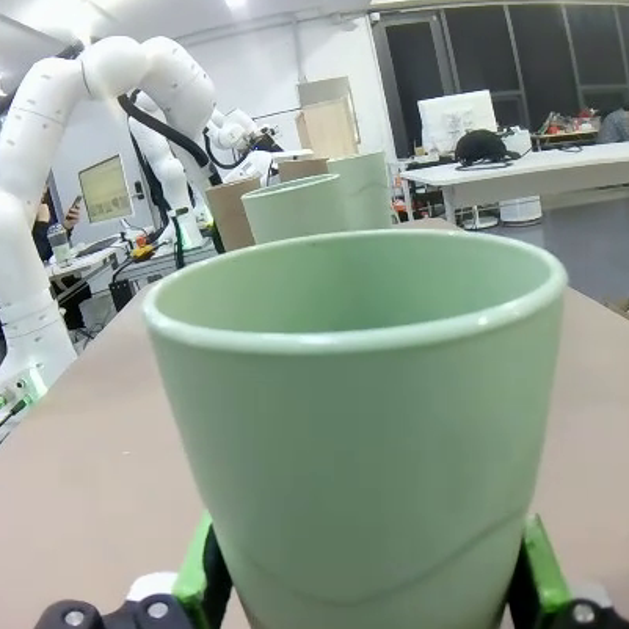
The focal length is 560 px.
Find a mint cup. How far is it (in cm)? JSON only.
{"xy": [359, 400], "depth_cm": 6.9}
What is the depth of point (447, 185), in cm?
174.5
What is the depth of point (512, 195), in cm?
176.5
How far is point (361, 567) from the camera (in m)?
0.082
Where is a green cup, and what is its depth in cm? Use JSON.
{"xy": [300, 207], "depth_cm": 44.2}
